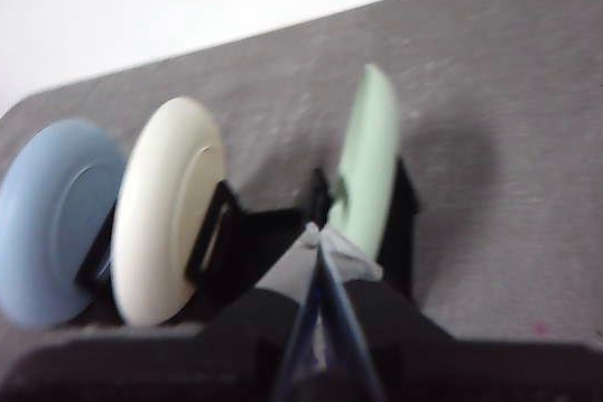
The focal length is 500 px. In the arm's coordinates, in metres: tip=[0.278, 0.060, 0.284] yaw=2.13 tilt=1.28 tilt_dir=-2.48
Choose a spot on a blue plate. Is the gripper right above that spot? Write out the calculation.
Blue plate: at (55, 217)
Spot straight below the gripper: below the picture
Error right in the picture ≈ -0.291 m
Error up in the picture ≈ 0.216 m
Picture right, in the arm's axes = (cos(yaw), sin(yaw)) = (cos(2.13), sin(2.13)) = (-0.531, 0.848)
Picture up, in the arm's axes = (-sin(yaw), cos(yaw)) = (-0.848, -0.531)
Move = error right * picture right + error up * picture up = -0.291 * (-0.531, 0.848) + 0.216 * (-0.848, -0.531) = (-0.029, -0.361) m
New position = tip + move = (0.278, 0.060) + (-0.029, -0.361) = (0.249, -0.301) m
Distance to move = sqrt((-0.029)^2 + (-0.361)^2) = 0.362 m
Lined up (within 0.02 m)? 0.362 >= 0.02, so no
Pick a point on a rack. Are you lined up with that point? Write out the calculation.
Rack: at (278, 236)
Spot straight below the gripper: below the picture
Error right in the picture ≈ -0.132 m
Error up in the picture ≈ 0.250 m
Picture right, in the arm's axes = (cos(yaw), sin(yaw)) = (cos(2.13), sin(2.13)) = (-0.531, 0.848)
Picture up, in the arm's axes = (-sin(yaw), cos(yaw)) = (-0.848, -0.531)
Move = error right * picture right + error up * picture up = -0.132 * (-0.531, 0.848) + 0.250 * (-0.848, -0.531) = (-0.142, -0.245) m
New position = tip + move = (0.278, 0.060) + (-0.142, -0.245) = (0.136, -0.185) m
Distance to move = sqrt((-0.142)^2 + (-0.245)^2) = 0.283 m
Lined up (within 0.02 m)? 0.283 >= 0.02, so no
